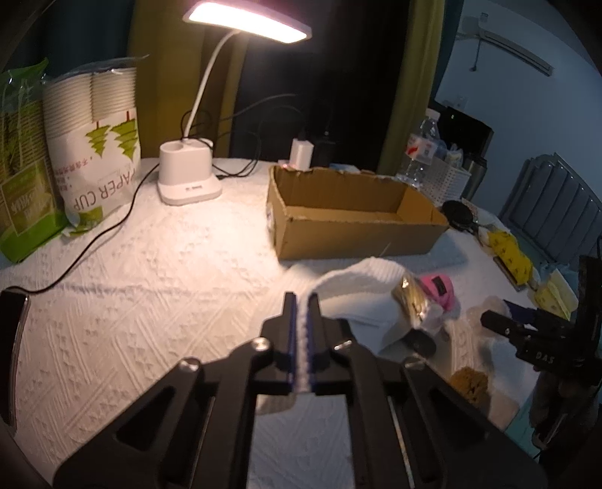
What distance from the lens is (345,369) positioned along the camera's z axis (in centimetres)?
7.2

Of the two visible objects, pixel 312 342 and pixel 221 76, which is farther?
pixel 221 76

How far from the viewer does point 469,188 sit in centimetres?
54.0

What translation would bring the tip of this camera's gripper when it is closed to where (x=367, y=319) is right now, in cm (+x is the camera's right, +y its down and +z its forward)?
(5.7, 2.9, 4.8)

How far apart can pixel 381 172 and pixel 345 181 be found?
831mm

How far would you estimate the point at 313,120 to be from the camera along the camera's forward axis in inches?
33.30

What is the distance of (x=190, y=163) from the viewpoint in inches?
12.78

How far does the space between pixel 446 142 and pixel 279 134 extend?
5.053ft

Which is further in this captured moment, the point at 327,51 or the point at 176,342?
the point at 327,51

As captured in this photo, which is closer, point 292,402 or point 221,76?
point 292,402

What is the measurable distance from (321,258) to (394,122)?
94.6cm

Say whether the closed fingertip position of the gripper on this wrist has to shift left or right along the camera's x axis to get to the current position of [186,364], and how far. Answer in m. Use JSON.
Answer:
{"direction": "left", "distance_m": 0.038}

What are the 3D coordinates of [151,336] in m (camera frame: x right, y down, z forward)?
(-0.129, 0.082, 0.159)

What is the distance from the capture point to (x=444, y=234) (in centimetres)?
41.6

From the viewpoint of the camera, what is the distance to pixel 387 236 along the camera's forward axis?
0.280 m

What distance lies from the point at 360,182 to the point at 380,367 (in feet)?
1.103

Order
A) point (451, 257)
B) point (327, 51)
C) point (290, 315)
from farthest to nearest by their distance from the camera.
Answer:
point (327, 51), point (451, 257), point (290, 315)

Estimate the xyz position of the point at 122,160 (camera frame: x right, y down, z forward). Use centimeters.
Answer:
(-24.4, -11.5, 23.5)

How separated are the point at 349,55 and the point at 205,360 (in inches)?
42.93

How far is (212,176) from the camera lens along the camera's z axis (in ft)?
1.232

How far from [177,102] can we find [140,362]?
0.477 metres

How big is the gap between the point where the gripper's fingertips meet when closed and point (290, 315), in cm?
3.1

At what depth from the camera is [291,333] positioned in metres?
0.089

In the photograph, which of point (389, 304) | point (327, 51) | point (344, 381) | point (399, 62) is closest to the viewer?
point (344, 381)

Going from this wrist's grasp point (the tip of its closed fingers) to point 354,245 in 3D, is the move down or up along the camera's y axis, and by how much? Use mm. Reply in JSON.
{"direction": "up", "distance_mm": 32}

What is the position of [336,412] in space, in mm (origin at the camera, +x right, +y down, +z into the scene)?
(30, 137, 148)

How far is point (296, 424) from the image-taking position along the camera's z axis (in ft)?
0.446
